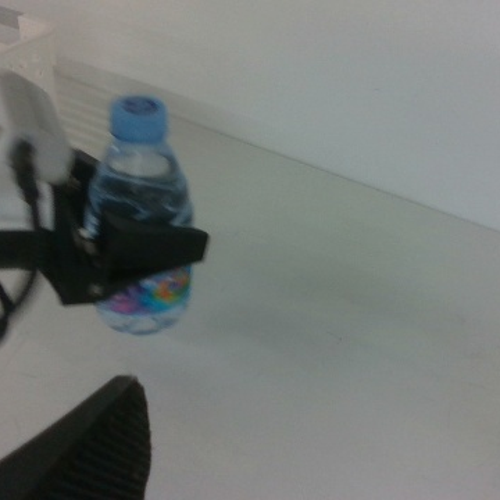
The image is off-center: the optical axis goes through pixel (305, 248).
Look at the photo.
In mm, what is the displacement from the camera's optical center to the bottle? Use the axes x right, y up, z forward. [-94, 36, 352]
